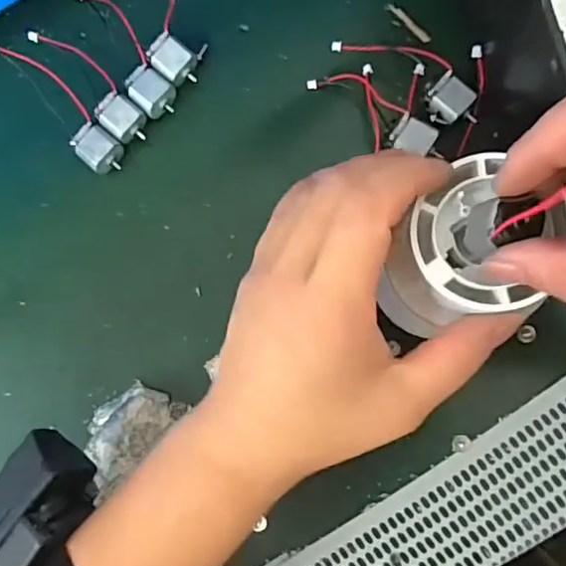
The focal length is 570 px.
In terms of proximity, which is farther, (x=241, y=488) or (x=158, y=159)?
(x=158, y=159)

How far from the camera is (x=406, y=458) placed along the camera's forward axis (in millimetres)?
271

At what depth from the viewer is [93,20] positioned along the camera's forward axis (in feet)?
1.037

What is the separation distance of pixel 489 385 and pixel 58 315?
22.2 cm

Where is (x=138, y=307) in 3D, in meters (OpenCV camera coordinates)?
(-0.076, 0.013, 0.294)

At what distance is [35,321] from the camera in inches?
11.72

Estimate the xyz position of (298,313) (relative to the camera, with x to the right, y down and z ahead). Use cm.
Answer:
(0.5, 1.0, 18.7)

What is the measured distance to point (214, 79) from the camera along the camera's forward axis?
30.1 cm

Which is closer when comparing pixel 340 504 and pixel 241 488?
pixel 241 488

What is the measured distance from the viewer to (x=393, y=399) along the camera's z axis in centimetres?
19.9

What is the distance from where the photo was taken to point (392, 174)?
0.593 feet

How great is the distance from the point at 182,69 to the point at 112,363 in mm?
157

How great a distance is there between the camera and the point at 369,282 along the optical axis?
17.9cm

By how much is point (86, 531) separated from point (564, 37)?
25.7 centimetres

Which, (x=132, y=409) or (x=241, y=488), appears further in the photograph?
(x=132, y=409)

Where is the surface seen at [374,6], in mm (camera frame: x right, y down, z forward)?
(47, -142, 300)

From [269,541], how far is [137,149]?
210 mm

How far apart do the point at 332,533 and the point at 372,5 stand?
0.265 meters

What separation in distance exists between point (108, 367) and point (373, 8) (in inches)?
9.11

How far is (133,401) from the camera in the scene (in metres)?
0.284

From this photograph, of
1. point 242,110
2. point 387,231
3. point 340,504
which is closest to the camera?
point 387,231

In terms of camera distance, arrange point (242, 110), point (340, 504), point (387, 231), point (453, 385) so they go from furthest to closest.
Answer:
1. point (242, 110)
2. point (340, 504)
3. point (453, 385)
4. point (387, 231)

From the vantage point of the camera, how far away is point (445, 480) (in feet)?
0.879
